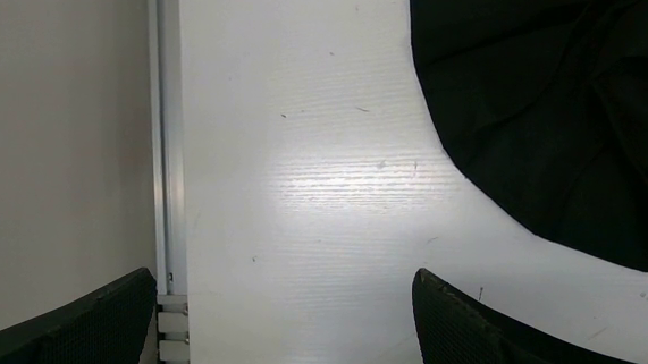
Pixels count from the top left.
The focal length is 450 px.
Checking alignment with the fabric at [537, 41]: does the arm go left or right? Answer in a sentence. With respect to the fingers, the fabric at [537, 41] is located on the right.
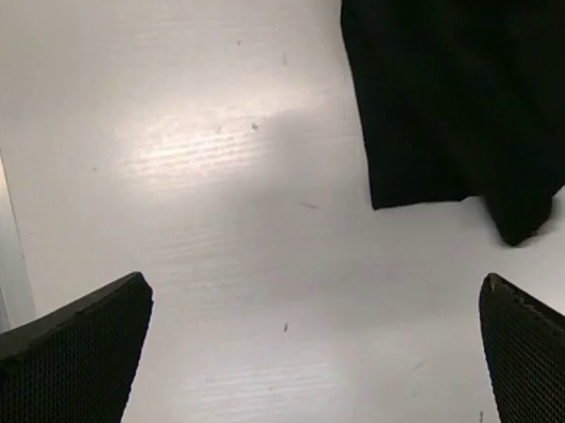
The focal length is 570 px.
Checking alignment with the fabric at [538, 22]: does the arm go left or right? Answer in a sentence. With respect to the fingers, the fabric at [538, 22] is located on the right.
